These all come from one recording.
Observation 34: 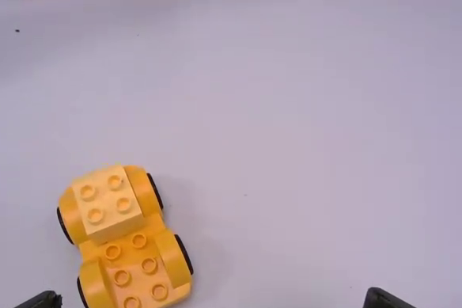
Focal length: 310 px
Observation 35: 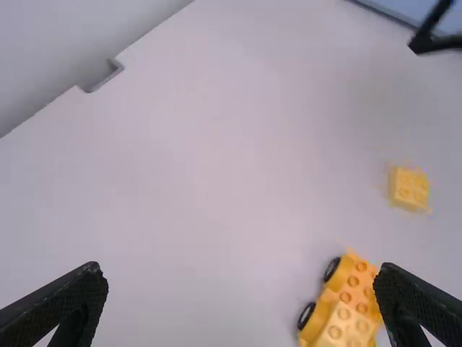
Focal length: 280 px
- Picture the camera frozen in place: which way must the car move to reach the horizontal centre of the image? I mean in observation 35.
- Left
